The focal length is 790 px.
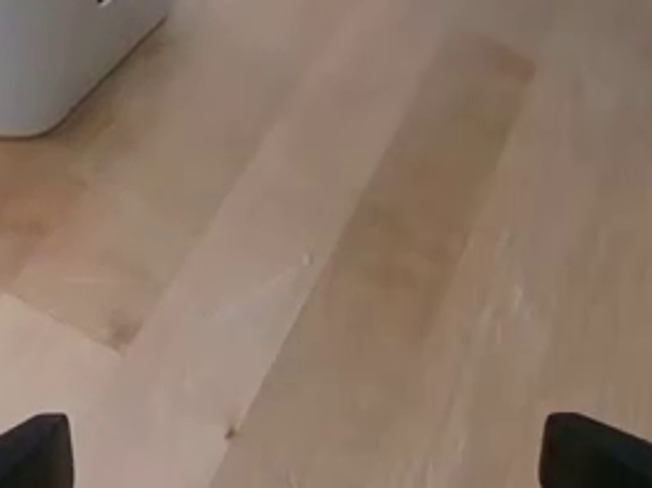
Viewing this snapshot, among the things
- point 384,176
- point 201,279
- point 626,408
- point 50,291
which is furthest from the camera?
point 384,176

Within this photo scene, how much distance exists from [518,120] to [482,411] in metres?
0.156

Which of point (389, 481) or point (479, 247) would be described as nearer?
point (389, 481)

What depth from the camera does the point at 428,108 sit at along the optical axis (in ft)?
1.244

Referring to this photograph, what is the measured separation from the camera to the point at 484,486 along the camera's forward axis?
281mm

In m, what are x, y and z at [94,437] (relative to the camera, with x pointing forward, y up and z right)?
(0.243, -0.062, -0.074)

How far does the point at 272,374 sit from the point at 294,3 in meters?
0.195

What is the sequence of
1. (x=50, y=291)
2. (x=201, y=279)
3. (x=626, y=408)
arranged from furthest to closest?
(x=626, y=408) > (x=201, y=279) > (x=50, y=291)

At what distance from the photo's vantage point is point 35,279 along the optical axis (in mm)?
266

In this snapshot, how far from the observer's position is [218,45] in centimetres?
35.8

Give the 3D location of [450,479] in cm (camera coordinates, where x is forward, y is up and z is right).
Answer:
(27.8, -8.3, 4.3)

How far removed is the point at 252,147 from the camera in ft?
1.089

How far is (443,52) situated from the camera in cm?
40.3

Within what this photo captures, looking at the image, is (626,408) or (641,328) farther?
(641,328)

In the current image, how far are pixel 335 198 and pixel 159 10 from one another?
0.356 ft

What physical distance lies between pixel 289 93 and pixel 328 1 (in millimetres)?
69

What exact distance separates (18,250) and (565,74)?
0.944ft

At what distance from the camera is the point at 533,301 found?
336mm

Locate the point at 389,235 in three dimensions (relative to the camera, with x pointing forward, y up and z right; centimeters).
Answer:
(33.0, 0.3, 2.5)

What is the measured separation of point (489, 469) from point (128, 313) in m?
0.140

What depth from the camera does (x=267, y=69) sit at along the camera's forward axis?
1.178ft

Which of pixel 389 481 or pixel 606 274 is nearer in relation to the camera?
pixel 389 481

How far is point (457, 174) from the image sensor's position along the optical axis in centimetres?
36.1
